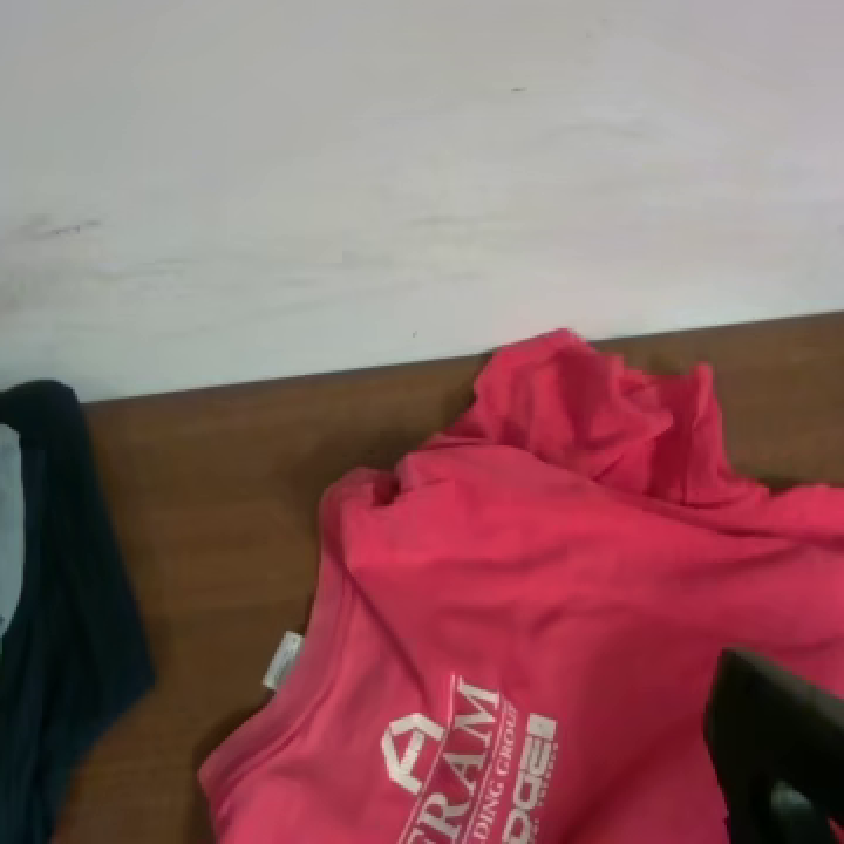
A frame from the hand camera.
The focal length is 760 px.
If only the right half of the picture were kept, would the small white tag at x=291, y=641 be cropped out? Yes.
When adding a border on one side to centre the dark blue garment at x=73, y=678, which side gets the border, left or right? Left.
